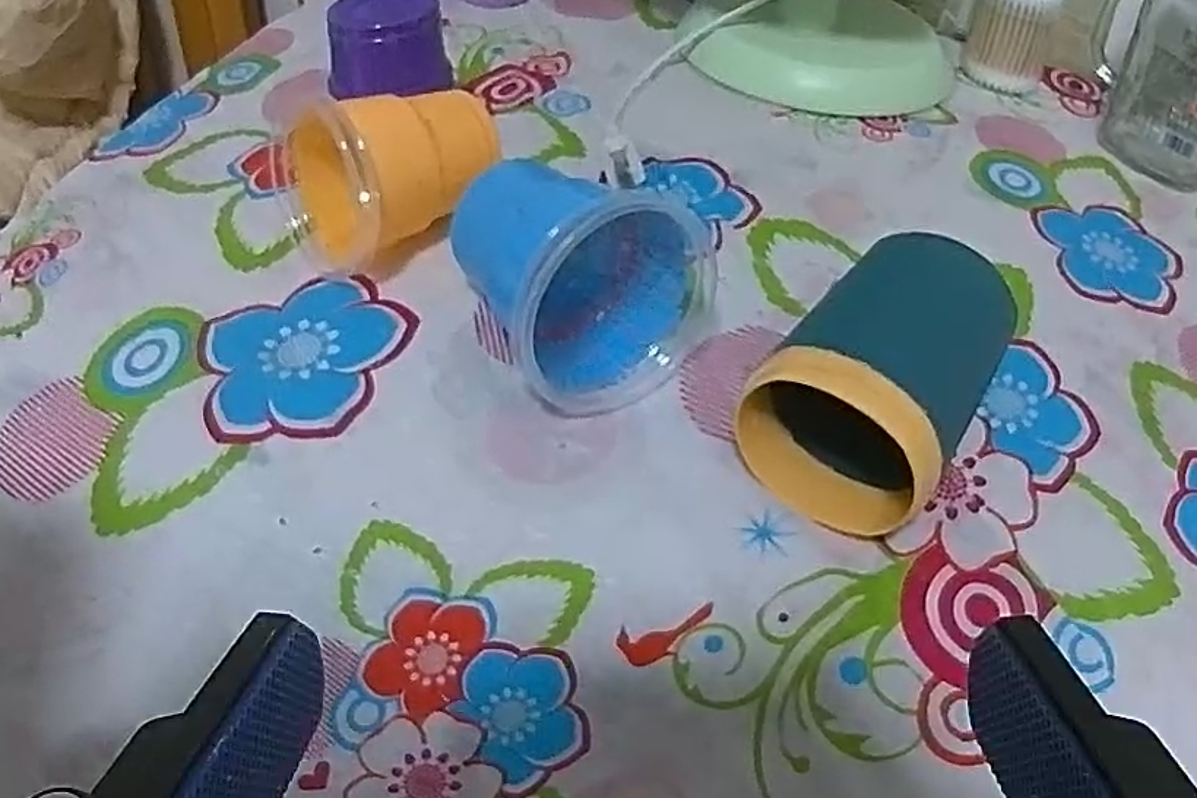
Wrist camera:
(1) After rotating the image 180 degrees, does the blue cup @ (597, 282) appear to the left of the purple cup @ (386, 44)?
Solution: yes
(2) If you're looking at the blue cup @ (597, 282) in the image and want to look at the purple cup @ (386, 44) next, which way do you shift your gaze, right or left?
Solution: left
